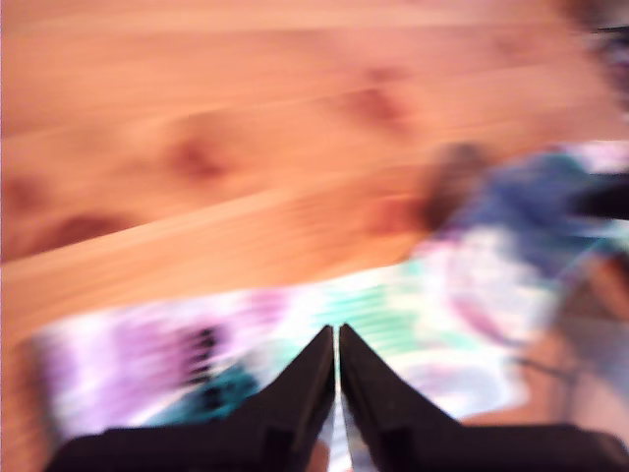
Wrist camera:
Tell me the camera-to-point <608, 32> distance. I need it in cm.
Roughly 54 cm from the viewpoint.
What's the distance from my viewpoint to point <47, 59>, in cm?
Around 18 cm.
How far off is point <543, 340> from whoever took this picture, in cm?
Close to 27 cm.
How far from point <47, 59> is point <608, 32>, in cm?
Looks like 61 cm.
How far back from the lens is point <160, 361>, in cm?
That's 16 cm.
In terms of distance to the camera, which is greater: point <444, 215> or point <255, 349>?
Farther: point <444, 215>
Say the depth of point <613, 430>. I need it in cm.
The camera is 27 cm from point <613, 430>.
